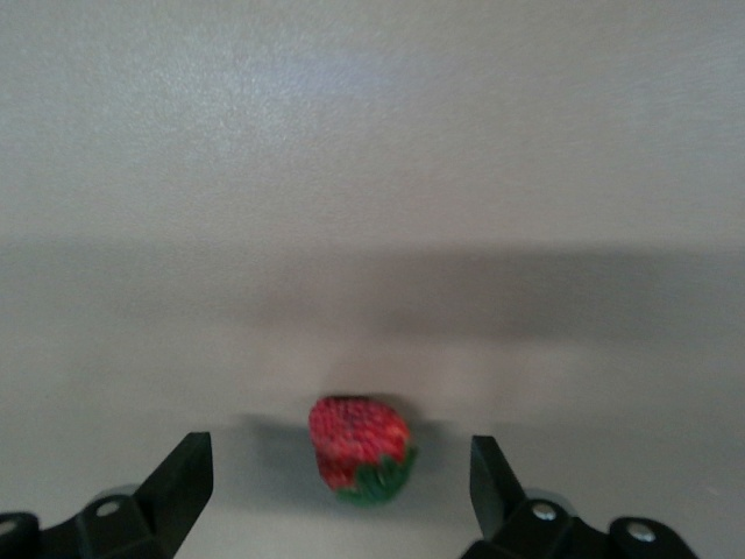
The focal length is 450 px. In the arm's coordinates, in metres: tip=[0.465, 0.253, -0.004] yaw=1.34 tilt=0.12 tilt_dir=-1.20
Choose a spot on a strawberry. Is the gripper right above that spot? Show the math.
Strawberry: pixel (366, 454)
Going straight down, the gripper lands at: (345, 445)
Error right in the image ≈ 0.010 m
Error up in the image ≈ 0.007 m
Image right, in the arm's axes = (cos(yaw), sin(yaw)) = (cos(1.34), sin(1.34)) = (0.229, 0.973)
Image up, in the arm's axes = (-sin(yaw), cos(yaw)) = (-0.973, 0.229)
Move = error right · image right + error up · image up = 0.010 · (0.229, 0.973) + 0.007 · (-0.973, 0.229) = (-0.005, 0.011) m
Goal = tip + move = (0.465, 0.253) + (-0.005, 0.011) = (0.460, 0.264) m
Distance to move = √((-0.005)² + 0.011²) = 0.012 m
Lined up (within 0.02 m)? 0.012 < 0.02, so yes
